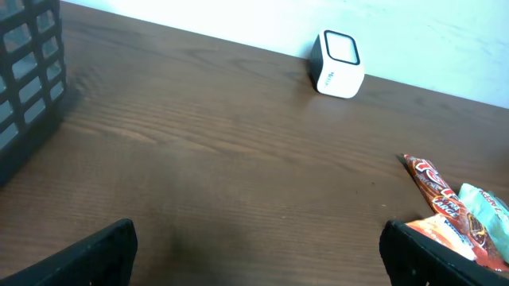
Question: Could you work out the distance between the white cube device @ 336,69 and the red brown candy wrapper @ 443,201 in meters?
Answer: 0.272 m.

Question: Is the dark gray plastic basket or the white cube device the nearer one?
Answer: The dark gray plastic basket.

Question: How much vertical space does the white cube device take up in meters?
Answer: 0.084 m.

